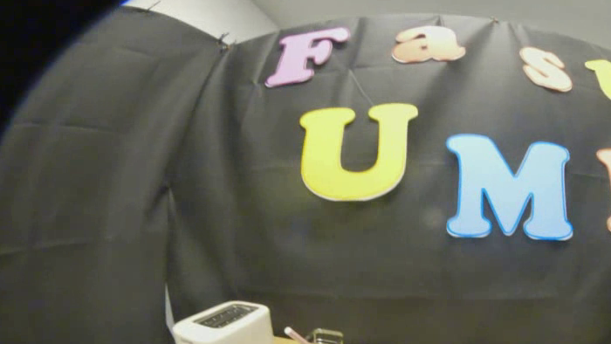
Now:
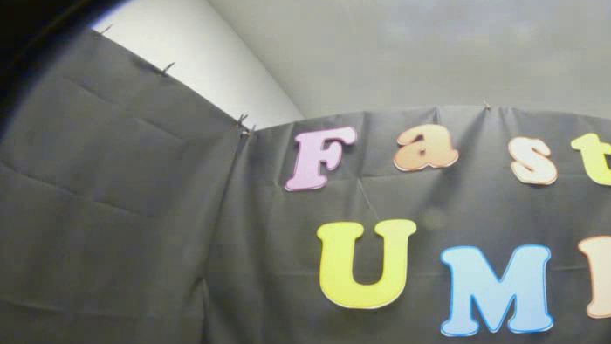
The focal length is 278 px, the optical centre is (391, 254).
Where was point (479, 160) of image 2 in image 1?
[488, 61]
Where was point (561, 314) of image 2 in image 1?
[581, 224]
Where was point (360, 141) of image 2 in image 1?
[353, 39]
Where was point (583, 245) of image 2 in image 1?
[602, 155]
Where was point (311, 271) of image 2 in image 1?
[291, 162]
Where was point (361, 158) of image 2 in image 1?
[354, 53]
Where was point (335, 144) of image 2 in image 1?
[325, 42]
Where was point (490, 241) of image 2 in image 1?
[502, 135]
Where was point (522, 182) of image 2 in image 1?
[536, 83]
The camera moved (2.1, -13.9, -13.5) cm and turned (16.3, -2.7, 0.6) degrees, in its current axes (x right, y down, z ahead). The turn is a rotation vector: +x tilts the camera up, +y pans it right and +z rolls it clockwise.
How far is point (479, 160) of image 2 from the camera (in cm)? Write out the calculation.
Match in image 1: (488, 61)
Lens distortion: too large to triangulate
Depth by eye ≈ 100.4 cm
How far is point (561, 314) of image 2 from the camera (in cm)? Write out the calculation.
Match in image 1: (581, 224)
Lens distortion: too large to triangulate
Depth by eye ≈ 78.2 cm
